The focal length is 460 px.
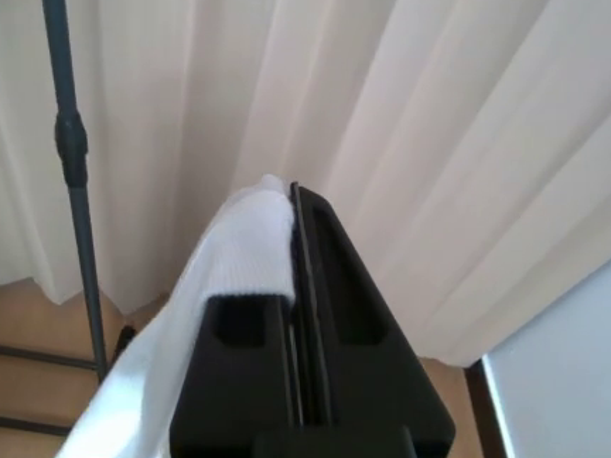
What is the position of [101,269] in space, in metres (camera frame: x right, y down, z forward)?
(-0.518, 0.103, 1.115)

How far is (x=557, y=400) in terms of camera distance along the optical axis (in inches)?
43.35

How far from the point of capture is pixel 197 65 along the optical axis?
718 millimetres

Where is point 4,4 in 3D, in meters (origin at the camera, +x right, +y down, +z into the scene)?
(-0.436, -0.327, 0.612)

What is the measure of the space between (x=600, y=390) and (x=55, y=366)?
3.957 feet

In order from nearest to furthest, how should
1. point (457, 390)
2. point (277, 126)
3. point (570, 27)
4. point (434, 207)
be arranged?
point (570, 27) < point (277, 126) < point (434, 207) < point (457, 390)

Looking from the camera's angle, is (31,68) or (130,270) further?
(130,270)

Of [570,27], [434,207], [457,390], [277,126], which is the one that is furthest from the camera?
[457,390]

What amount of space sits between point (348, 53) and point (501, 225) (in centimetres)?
49.6

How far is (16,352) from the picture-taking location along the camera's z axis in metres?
1.055

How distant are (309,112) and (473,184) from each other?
13.20 inches

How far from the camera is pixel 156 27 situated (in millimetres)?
651

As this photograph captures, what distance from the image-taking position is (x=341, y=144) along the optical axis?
0.790 meters

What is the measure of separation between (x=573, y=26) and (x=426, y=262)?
0.540 m

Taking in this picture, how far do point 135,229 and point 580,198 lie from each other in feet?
2.835

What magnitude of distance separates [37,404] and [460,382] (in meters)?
1.139

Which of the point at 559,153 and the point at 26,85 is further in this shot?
the point at 559,153

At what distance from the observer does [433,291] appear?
1.148 metres

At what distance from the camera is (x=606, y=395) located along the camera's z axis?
0.993 m

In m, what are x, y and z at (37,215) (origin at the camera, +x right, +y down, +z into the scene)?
(-0.564, -0.028, 0.906)

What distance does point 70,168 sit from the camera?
1.646 ft

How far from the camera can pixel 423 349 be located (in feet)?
4.484

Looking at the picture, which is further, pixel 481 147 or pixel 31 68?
pixel 481 147
